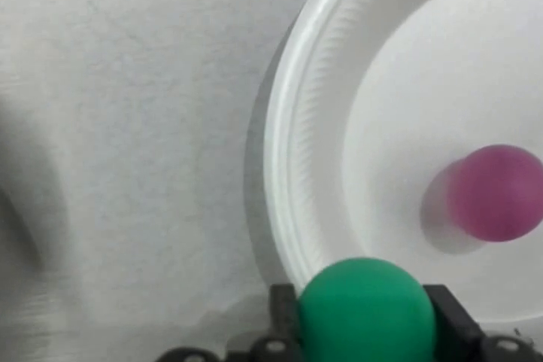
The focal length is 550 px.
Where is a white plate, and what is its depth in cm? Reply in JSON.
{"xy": [289, 179], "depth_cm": 21.8}
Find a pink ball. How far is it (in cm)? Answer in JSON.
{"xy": [500, 193], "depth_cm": 21.0}
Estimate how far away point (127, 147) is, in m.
0.235
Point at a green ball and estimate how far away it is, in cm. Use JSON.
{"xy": [365, 338], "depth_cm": 14.3}
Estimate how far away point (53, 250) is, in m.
0.244
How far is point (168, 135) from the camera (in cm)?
23.5
